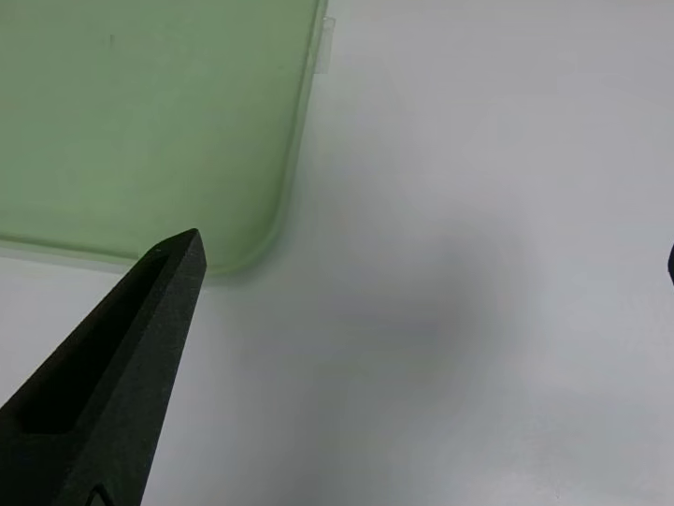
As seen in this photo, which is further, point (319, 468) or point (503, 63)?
point (503, 63)

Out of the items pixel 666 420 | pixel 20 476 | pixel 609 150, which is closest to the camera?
pixel 20 476

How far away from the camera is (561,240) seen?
0.27 meters

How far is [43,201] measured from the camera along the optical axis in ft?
1.00

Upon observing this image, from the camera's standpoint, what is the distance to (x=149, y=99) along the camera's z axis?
12.25 inches

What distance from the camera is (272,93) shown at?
30.2 centimetres

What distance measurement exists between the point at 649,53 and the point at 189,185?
0.23m

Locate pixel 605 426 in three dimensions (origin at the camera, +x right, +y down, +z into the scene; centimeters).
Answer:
(11.3, 7.3, 24.5)

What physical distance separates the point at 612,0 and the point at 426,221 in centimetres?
14.4

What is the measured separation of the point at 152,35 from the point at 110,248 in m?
0.11

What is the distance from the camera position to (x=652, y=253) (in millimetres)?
259

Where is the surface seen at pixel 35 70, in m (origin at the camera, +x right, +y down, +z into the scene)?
(-0.153, -0.093, 0.324)

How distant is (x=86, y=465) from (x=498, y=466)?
0.693 ft

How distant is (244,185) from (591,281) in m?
0.17

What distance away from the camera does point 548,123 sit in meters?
0.28

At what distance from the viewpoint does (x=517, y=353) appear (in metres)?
0.26

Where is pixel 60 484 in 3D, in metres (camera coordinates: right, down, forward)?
(-0.030, 0.025, 0.066)

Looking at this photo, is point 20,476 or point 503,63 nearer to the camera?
point 20,476

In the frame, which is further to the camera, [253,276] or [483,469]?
[253,276]

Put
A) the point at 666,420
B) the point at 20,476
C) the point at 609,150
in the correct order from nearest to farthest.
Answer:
the point at 20,476
the point at 666,420
the point at 609,150

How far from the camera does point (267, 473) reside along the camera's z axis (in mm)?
261

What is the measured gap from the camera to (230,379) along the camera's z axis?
0.27 metres

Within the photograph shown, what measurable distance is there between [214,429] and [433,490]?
0.10m
